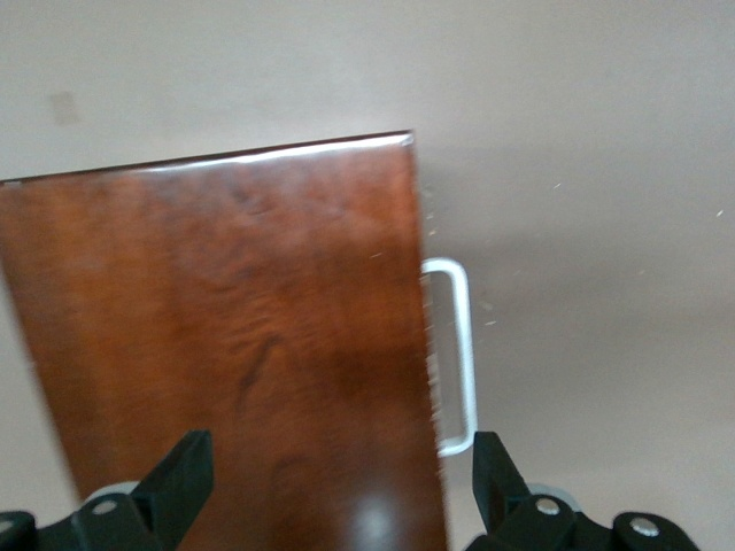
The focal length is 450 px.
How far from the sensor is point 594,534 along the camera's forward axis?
0.332ft

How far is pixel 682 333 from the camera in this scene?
0.520 meters

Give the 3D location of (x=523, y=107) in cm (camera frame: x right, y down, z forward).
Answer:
(15.5, -17.7, 45.2)

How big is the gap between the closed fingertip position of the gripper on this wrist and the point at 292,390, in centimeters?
13.5

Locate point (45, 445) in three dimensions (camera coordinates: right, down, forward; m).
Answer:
(-0.392, 0.199, 0.530)

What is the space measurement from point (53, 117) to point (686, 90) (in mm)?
641

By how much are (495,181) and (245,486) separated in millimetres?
367

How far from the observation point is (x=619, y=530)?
9.7 cm

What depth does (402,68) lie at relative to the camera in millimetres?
439

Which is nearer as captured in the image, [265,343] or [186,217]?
[186,217]

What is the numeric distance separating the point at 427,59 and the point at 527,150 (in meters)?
0.138

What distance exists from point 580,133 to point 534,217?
0.096 m

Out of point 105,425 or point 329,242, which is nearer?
point 329,242

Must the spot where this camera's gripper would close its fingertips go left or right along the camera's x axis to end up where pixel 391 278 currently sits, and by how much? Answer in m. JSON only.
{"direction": "right", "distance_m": 0.023}

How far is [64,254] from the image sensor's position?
265 millimetres

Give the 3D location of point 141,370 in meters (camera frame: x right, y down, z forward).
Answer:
(-0.148, 0.058, 0.285)

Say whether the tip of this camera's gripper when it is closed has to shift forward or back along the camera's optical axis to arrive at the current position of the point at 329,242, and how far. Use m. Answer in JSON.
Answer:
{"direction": "forward", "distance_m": 0.106}

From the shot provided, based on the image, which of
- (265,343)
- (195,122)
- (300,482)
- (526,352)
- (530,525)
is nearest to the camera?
(530,525)

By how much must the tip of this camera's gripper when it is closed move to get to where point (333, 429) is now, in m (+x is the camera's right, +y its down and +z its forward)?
(-0.015, 0.039, 0.137)

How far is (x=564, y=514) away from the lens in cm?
10.1

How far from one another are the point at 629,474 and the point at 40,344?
2.124 ft

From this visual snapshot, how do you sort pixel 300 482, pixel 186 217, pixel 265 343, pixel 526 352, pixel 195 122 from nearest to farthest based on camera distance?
pixel 186 217 → pixel 265 343 → pixel 300 482 → pixel 195 122 → pixel 526 352

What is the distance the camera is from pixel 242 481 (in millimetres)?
308

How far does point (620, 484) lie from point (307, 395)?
0.495 meters

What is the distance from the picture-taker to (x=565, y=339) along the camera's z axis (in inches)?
20.32

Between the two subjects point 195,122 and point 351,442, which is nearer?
point 351,442

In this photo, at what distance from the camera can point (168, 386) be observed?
28.8 centimetres
